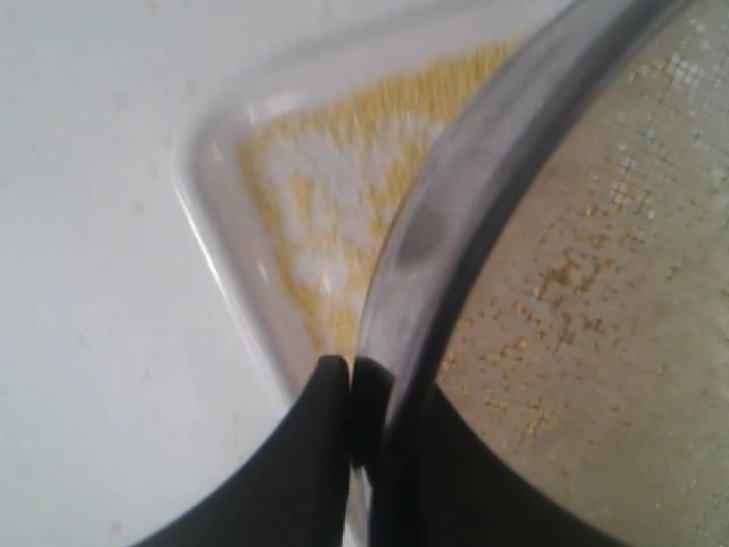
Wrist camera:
[request] Please tell me the depth of pixel (211,236) as seen from the camera.
[reply] 187 mm
[request] which of the white tray at (216,217) and pixel (262,470) does the camera see from farther away
[reply] The white tray at (216,217)
[request] Report the depth value at pixel (292,235).
[reply] 193 mm
[request] Pixel (41,374) vs pixel (288,457): how much deeper into the scene is the first?
[reply] 110 mm
[request] What is the distance between the camera and pixel (99,223)?
[reply] 182 mm
[request] distance camera pixel (613,405)
[reply] 137 mm
[request] What's the 3D distance pixel (613,405) to the white tray at (216,217)?
[reply] 129 mm
